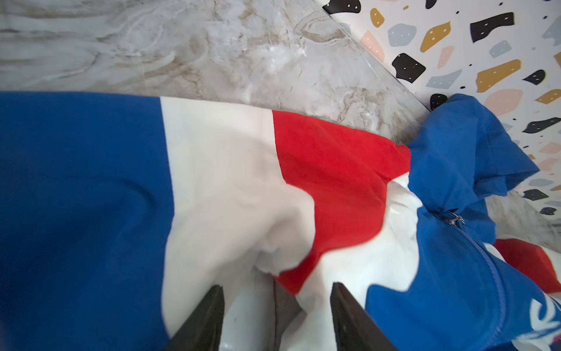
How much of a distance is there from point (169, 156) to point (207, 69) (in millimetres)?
87

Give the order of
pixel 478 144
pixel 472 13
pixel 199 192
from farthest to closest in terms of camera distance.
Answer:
1. pixel 478 144
2. pixel 472 13
3. pixel 199 192

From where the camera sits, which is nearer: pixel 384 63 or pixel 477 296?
pixel 477 296

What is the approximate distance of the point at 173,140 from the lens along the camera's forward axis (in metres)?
0.13

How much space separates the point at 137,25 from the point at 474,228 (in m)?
0.41

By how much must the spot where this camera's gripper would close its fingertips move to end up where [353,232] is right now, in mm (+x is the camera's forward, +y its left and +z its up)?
(45, -55, 19)

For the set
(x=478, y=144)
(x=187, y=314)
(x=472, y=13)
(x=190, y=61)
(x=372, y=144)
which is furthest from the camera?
(x=478, y=144)

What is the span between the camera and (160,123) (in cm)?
13.0

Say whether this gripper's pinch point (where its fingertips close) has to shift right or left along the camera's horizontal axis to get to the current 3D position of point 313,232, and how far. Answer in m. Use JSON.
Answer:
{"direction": "right", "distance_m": 0.025}

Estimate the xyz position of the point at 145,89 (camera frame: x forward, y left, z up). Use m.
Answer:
(0.143, 0.096, 0.066)

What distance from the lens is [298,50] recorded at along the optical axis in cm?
22.6

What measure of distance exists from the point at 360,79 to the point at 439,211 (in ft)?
0.62

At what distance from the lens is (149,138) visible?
12.4 centimetres

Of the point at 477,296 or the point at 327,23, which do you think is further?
the point at 327,23

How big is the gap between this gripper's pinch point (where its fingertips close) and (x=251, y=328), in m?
0.07

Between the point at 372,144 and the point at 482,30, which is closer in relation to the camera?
the point at 372,144

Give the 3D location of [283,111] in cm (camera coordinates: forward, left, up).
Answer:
(19.5, -0.6, 6.8)

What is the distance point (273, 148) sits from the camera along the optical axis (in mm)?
162

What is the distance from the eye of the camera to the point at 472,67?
31.2 cm

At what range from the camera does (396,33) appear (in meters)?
0.30

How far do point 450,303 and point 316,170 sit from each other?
152mm

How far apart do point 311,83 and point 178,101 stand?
0.15m

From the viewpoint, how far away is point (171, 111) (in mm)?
135

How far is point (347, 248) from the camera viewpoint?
13.3cm

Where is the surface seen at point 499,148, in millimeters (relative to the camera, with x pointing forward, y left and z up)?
(321, -364, 56)

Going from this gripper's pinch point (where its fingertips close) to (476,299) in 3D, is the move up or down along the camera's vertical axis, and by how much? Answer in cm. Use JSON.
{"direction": "down", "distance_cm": 4.1}

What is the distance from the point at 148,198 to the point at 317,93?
19.4 cm
